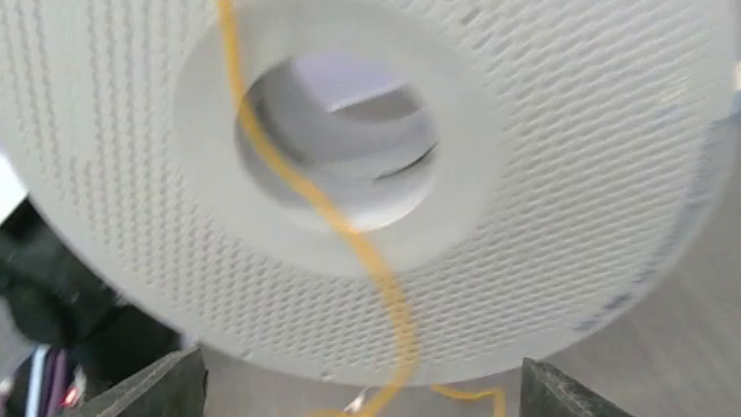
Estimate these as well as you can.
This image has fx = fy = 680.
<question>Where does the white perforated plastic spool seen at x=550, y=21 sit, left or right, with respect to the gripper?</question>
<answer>I'm going with right.</answer>
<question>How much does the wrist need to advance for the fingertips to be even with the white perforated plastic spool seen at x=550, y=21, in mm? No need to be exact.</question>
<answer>60 mm.</answer>
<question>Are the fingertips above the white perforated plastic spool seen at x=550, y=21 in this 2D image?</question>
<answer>No.</answer>
